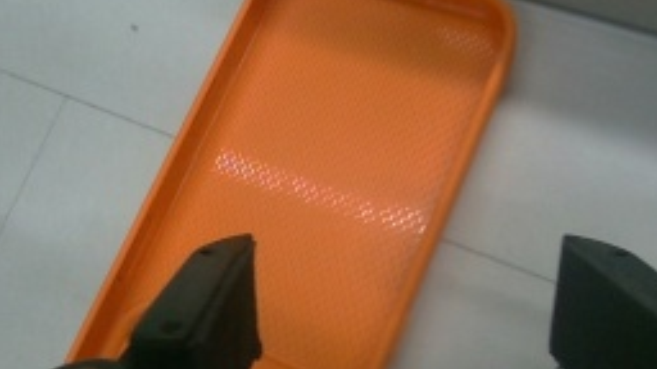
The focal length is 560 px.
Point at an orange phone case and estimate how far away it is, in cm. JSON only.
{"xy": [322, 155], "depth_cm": 15.0}
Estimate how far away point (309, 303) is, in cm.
14.3
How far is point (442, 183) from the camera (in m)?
0.14
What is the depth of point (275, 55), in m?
0.16
